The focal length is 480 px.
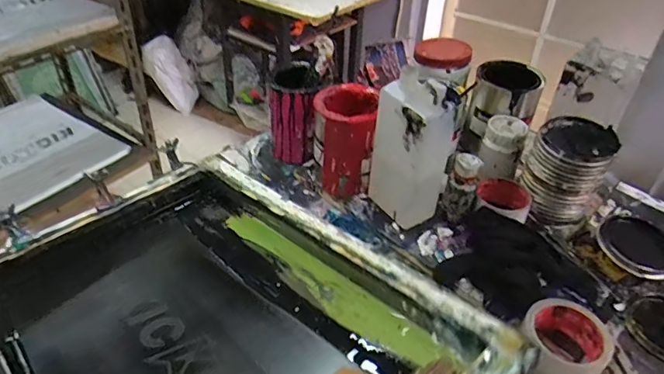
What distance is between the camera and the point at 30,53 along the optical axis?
1.115 m

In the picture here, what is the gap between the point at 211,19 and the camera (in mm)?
2426

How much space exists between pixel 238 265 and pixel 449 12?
78.44 inches

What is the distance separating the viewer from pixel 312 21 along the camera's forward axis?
159.3 centimetres

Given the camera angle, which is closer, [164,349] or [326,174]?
[164,349]

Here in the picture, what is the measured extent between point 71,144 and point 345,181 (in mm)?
1137

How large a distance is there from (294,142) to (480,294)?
39.4 centimetres

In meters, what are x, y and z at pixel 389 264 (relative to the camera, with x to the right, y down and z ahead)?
(0.064, 0.087, 0.539)

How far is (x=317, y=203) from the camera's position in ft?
2.551

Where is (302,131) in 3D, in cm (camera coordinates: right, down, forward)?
(-5.0, -9.4, 80.5)

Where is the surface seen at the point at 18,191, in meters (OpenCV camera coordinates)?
(-0.881, 0.012, 1.340)

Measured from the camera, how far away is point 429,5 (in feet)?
7.297

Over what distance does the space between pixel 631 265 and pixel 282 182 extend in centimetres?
53.0

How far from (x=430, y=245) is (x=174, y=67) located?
7.131 ft

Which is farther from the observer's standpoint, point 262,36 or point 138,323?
point 262,36

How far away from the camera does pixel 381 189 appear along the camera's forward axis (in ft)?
2.373

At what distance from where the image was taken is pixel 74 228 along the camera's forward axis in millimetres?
657

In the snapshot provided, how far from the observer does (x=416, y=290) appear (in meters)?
0.501

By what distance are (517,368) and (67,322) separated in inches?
19.37

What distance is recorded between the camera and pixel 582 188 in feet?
2.219

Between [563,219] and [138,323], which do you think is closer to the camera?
[138,323]

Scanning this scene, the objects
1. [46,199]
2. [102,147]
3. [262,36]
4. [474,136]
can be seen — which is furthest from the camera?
[262,36]

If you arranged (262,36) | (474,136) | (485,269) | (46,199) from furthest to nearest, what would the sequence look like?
(262,36) > (46,199) > (474,136) > (485,269)
